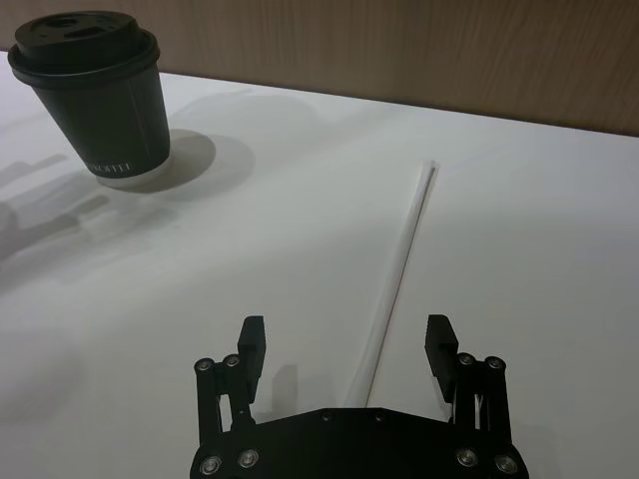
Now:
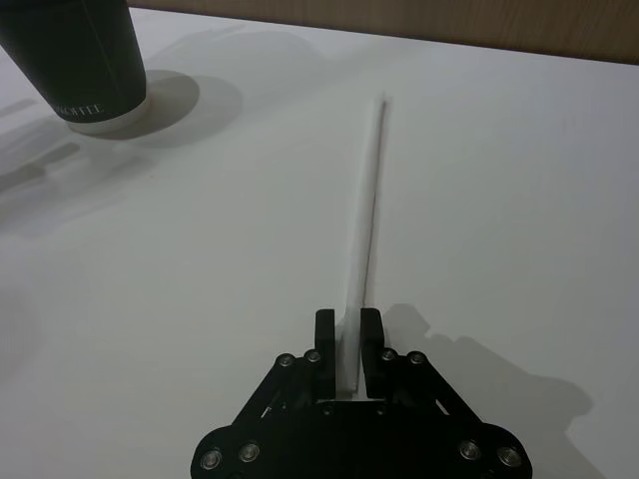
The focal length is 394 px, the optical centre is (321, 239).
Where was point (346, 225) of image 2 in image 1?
[352, 271]
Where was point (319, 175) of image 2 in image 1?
[326, 226]
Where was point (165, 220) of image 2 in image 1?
[190, 266]
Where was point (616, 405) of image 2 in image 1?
[588, 427]
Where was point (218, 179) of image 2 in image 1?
[235, 229]
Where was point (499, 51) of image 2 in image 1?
[478, 116]
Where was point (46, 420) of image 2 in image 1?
[92, 448]
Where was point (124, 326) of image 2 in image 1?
[158, 363]
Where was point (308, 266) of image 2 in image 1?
[319, 308]
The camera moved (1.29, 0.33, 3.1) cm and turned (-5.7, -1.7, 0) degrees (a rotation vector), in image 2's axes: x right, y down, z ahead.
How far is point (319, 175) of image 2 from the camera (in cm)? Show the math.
Same point in image 1: (326, 226)
Lens distortion: small
Corrected for the turn = (326, 226) rotated by (5.7, 1.7, 0) degrees = (338, 186)
Shift in x = 338 - 319 = 19 px
Pixels from centre = 338 - 321 = 17 px
Depth = (focal length · move right - pixels from centre · move ahead) / shift = (394 · 1.29 - 17 · 3.1) / 19 = (508.26 - 52.7) / 19 = 455.56 / 19 = 24.0 cm
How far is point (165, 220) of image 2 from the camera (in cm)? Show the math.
Same point in image 1: (190, 266)
Lens distortion: small
Corrected for the turn = (190, 266) rotated by (5.7, 1.7, 0) degrees = (203, 227)
Shift in x = 203 - 165 = 38 px
Pixels from centre = 203 - 321 = -118 px
Depth = (focal length · move right - pixels from centre · move ahead) / shift = (394 · 1.29 - (-118) · 3.1) / 38 = (508.26 - (-365.8)) / 38 = 874.06 / 38 = 23.0 cm
